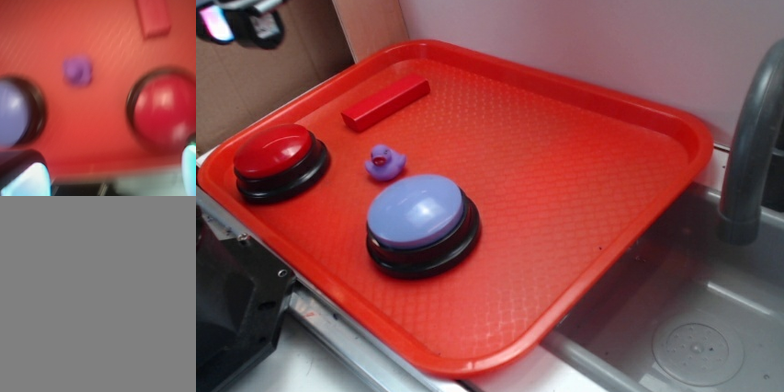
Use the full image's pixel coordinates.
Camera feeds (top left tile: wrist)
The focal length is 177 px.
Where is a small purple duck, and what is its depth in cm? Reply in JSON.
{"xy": [78, 70], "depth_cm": 18.2}
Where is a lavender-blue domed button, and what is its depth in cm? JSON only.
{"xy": [1, 113], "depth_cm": 18.1}
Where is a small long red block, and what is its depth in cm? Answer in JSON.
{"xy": [151, 0], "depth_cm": 18.0}
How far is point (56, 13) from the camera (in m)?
0.20
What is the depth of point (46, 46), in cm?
20.4
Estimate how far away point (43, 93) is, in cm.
20.7
